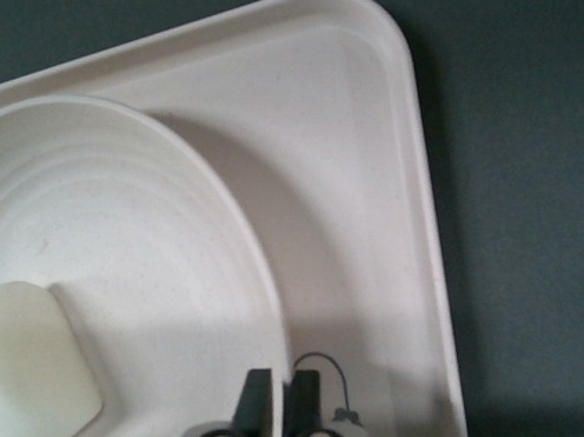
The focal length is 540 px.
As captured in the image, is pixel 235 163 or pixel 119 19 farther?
pixel 119 19

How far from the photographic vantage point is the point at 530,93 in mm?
163

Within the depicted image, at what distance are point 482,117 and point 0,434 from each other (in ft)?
0.59

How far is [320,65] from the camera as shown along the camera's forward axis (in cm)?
18.4

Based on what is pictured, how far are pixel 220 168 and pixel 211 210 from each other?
24mm

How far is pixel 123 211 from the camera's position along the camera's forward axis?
0.19m

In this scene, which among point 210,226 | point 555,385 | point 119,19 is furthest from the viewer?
point 119,19

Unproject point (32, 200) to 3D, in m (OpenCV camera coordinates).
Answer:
(-0.097, -0.007, 0.201)

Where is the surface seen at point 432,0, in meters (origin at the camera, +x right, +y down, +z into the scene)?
(0.047, -0.072, 0.176)

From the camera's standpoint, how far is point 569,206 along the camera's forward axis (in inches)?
6.18

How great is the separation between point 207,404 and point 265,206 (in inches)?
2.76

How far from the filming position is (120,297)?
191 mm

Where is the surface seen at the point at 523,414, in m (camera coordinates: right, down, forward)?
(0.070, 0.059, 0.159)

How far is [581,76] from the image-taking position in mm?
158

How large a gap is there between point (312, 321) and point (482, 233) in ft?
0.20

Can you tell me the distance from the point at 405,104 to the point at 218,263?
0.08m

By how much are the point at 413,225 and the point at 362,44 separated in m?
0.06

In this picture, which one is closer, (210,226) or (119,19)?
(210,226)

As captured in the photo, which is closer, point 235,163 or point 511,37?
point 511,37

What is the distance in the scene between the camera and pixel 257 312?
17.3cm

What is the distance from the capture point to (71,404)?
18.1cm

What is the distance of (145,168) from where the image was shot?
7.42 inches

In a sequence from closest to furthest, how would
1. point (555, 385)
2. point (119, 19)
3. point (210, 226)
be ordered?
point (555, 385)
point (210, 226)
point (119, 19)
